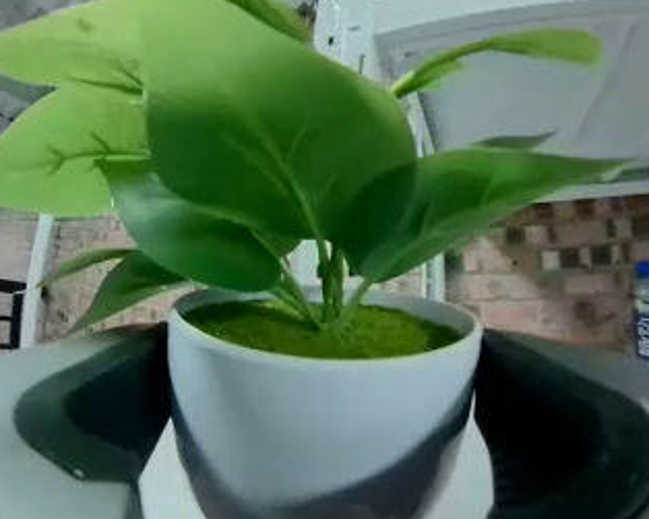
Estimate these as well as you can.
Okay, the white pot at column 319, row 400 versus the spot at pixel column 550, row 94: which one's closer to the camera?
The white pot at column 319, row 400

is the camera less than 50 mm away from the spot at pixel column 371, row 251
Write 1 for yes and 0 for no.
0

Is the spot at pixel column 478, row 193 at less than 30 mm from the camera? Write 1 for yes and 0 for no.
0

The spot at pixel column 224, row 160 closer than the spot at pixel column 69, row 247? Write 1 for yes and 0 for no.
1

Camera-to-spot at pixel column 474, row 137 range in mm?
427 mm

